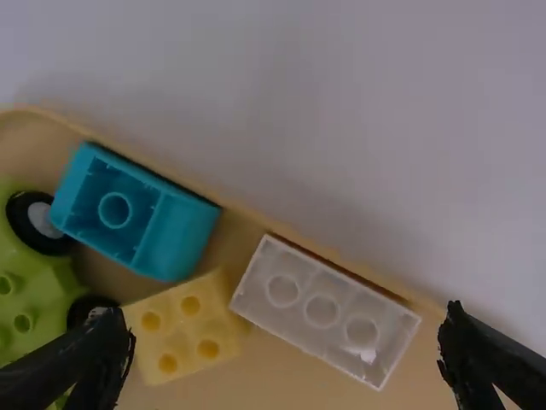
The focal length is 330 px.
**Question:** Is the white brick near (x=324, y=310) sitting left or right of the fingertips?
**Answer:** right

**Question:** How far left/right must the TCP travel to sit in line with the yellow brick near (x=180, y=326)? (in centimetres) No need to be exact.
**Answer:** 4 cm left

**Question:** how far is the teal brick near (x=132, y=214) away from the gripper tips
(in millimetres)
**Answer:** 67 mm

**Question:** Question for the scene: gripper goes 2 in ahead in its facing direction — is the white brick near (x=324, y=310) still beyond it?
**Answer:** no

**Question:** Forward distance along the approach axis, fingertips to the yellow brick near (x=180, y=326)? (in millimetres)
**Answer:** 19 mm

